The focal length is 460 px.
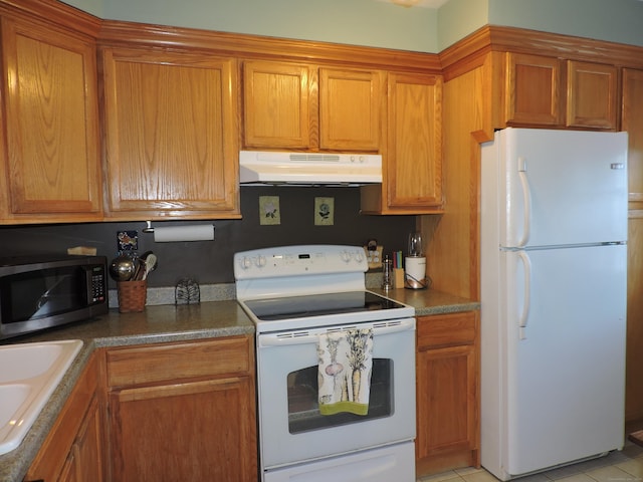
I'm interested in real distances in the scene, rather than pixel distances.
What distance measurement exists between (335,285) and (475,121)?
1162 mm

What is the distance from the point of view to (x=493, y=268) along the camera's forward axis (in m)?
2.25

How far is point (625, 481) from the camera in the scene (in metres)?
2.26

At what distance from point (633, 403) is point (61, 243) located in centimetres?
326

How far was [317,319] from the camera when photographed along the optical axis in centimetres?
202

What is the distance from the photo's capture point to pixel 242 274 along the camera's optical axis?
2.46 meters

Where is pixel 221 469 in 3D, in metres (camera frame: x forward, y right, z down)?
(1.96, -0.43, 0.98)

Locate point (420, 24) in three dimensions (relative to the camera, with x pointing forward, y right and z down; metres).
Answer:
(2.51, 0.54, -1.19)

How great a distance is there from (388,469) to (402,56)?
2.09 meters

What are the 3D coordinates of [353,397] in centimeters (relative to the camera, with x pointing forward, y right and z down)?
(202, 14, 69)

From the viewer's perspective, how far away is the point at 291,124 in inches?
90.8

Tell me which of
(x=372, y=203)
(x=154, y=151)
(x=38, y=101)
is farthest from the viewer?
(x=372, y=203)

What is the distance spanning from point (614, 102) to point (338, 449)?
2.27 m

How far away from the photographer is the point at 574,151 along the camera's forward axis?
221cm

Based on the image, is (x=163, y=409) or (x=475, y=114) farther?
(x=475, y=114)

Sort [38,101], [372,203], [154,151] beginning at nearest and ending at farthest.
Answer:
[38,101] → [154,151] → [372,203]

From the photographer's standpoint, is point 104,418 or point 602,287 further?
point 602,287

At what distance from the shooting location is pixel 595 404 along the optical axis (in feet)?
7.68

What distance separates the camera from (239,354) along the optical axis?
6.44ft

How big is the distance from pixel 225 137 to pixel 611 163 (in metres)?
1.92

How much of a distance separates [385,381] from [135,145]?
1.61m

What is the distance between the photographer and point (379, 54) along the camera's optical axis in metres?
2.41
